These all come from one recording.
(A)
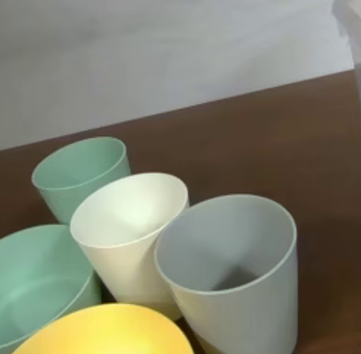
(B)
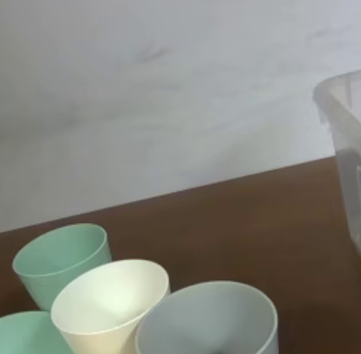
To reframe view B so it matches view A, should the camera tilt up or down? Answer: Down.
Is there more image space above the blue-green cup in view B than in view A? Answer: Yes.
